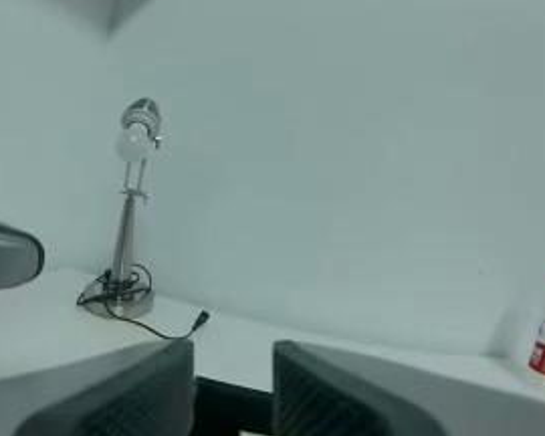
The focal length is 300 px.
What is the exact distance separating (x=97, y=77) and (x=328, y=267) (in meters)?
0.802

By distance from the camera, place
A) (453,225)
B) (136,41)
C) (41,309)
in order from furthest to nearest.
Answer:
(136,41) > (453,225) > (41,309)

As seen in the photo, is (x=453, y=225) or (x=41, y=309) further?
(x=453, y=225)

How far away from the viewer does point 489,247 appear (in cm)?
56.5

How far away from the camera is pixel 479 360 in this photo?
563mm

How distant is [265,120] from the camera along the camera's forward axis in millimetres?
647

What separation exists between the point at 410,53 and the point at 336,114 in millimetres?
209

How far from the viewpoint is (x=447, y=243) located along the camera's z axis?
583mm

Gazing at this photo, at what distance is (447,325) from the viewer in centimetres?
59.0

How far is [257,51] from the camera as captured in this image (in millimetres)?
643

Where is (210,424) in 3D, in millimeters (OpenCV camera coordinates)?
(-55, 208, 271)

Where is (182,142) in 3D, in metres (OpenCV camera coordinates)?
(-0.214, -0.182, 0.693)

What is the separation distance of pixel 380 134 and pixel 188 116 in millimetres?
437

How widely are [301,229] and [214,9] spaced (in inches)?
23.08

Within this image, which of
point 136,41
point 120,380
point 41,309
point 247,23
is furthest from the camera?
point 136,41

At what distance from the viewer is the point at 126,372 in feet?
0.240

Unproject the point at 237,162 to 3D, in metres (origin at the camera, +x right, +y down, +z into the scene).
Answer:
(-0.077, -0.124, 0.666)

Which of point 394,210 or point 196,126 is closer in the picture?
point 394,210

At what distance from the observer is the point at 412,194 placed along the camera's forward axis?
59.2cm

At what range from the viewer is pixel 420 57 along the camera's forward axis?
0.569 m

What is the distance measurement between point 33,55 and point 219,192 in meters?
0.568

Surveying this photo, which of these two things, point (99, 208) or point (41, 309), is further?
point (99, 208)

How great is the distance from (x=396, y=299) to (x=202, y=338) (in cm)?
39.0
